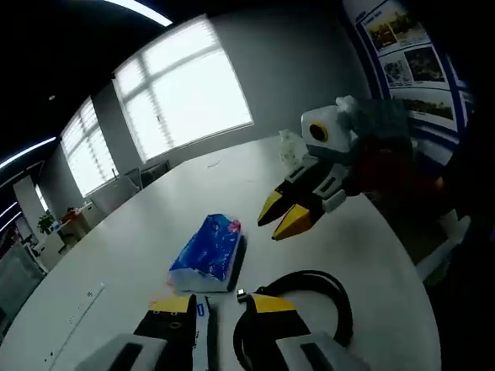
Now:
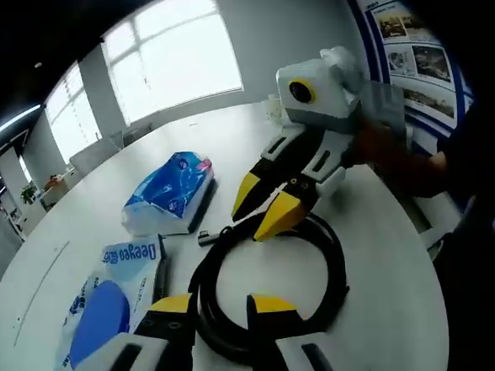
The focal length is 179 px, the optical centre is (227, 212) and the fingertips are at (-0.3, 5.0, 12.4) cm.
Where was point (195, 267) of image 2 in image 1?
[237, 321]
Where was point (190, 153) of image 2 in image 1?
[221, 215]
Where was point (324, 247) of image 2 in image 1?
[334, 296]
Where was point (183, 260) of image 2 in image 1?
[226, 315]
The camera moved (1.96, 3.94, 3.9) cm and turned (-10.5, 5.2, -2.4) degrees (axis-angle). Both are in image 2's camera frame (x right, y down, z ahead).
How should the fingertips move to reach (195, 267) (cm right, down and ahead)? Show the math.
Same point in image 1: (237, 321)
Lens distortion: too large to triangulate
Depth: about 16.0 cm
Right of the camera: about -2.9 cm
Down from the camera: about 5.2 cm
Offset = (right, down, depth) - fingertips = (-2.9, 5.2, 16.0) - (-0.3, 5.0, 12.4) = (-2.6, 0.2, 3.6) cm
If I closed now, would that point be between the fingertips? no
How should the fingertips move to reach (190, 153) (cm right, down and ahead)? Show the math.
Same point in image 1: (221, 215)
Lens distortion: too large to triangulate
Depth: about 26.9 cm
Right of the camera: about -5.8 cm
Down from the camera: about -9.3 cm
Offset = (right, down, depth) - fingertips = (-5.8, -9.3, 26.9) - (-0.3, 5.0, 12.4) = (-5.5, -14.3, 14.5) cm
If I closed now, would that point be between the fingertips? no
